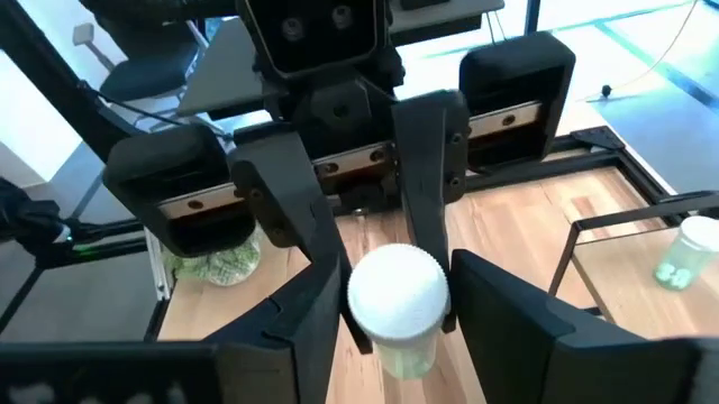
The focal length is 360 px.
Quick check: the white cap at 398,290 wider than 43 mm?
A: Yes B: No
B
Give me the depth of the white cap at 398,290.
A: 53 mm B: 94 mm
B
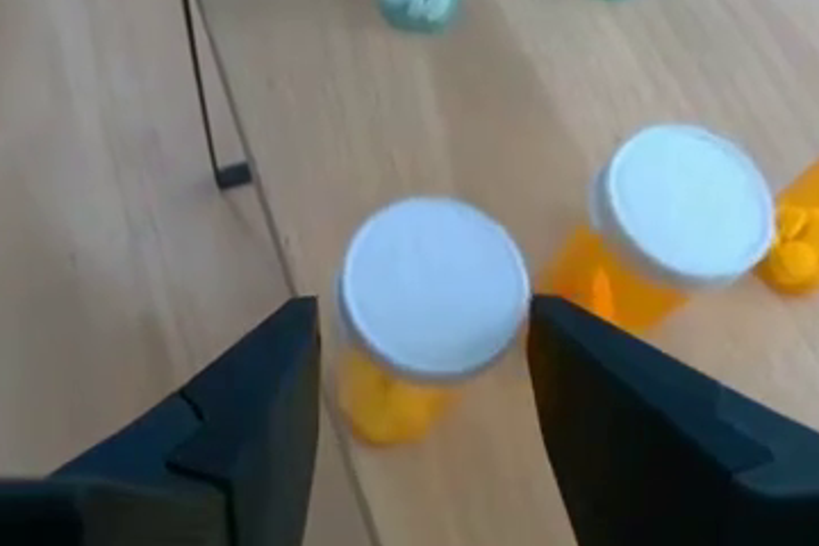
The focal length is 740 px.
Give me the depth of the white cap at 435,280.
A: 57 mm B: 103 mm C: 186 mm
B
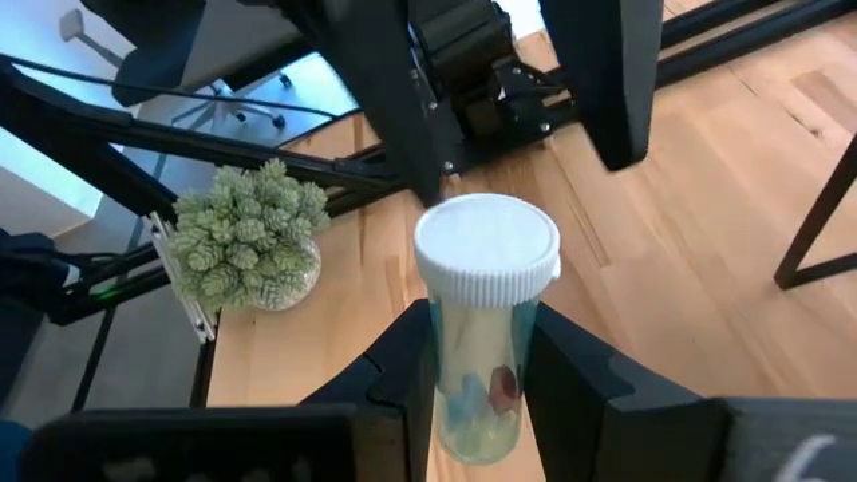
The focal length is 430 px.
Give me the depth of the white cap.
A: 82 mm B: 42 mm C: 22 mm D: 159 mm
A
